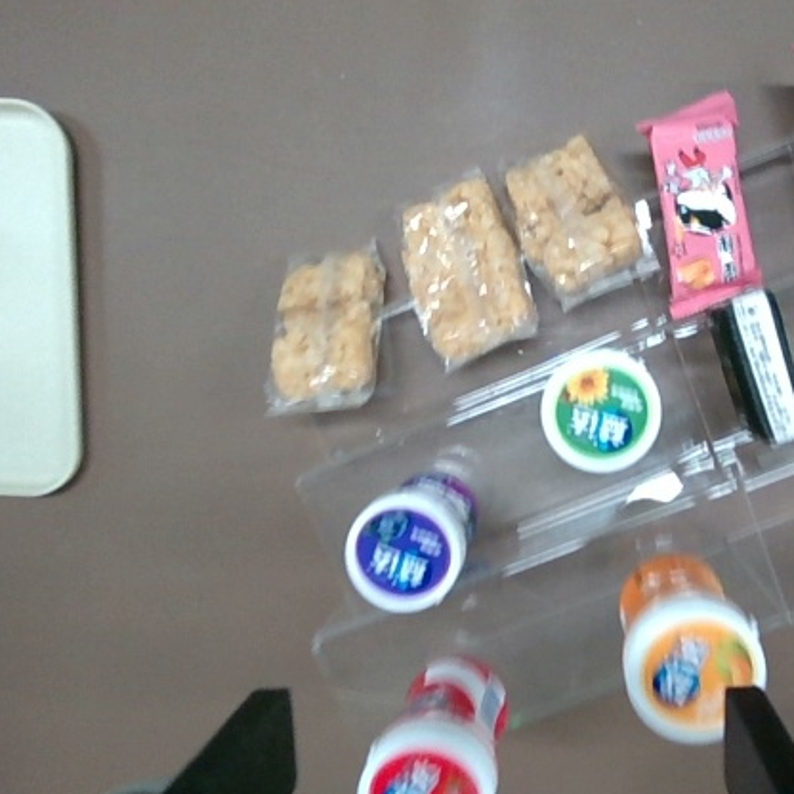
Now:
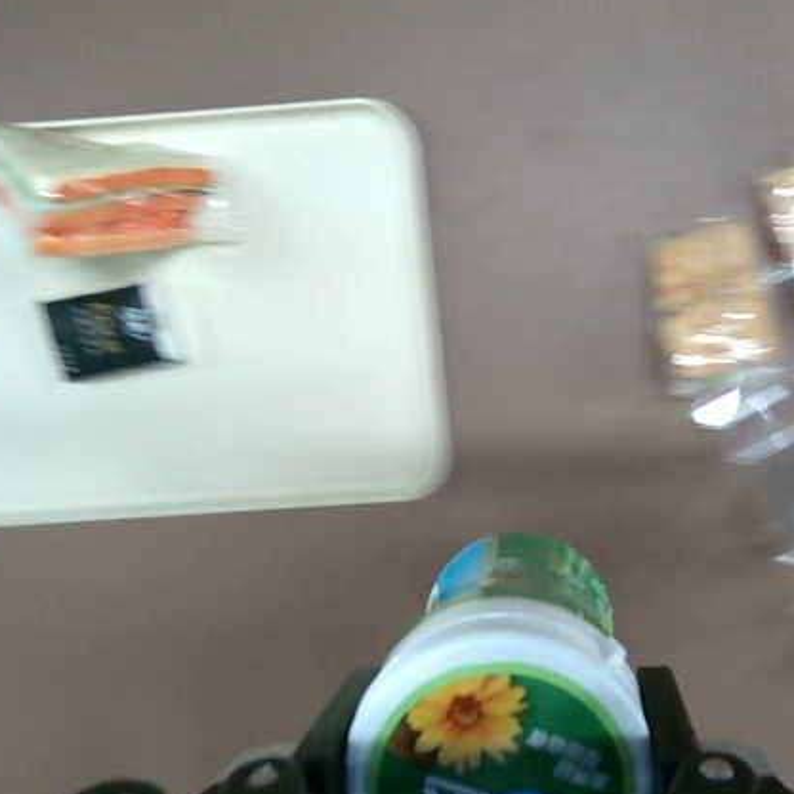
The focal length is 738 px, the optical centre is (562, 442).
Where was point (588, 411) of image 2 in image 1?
[225, 426]
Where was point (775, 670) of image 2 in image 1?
hidden
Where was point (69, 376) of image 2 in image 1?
out of view
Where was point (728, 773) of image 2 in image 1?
on the gripper
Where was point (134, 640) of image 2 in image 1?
out of view
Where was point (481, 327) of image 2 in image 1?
[125, 331]
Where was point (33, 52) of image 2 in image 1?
out of view
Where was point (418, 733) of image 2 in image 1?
out of view
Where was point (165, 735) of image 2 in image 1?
out of view
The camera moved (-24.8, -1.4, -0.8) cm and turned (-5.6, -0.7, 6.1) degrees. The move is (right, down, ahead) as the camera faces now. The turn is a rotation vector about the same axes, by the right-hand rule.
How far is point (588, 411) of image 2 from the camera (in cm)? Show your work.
In image 1: (225, 426)
Lens distortion: small
Without the rotation = (225, 426) rotated by (5.6, 0.7, -6.1) degrees = (231, 389)
Shift in x = 231 − 588 = -357 px
Pixels from centre = 231 − 562 = -331 px
Depth = (focal length × move right − pixels from centre × move ahead) ÷ shift = (738 × (-24.8) − (-331) × (-0.8)) ÷ (-357) = (-18302.4 − 264.8) ÷ (-357) = -18567.2 ÷ (-357) = 52.0 cm
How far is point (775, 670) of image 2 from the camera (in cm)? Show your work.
In image 1: hidden, so can't triangulate
Depth ≈ 55.3 cm
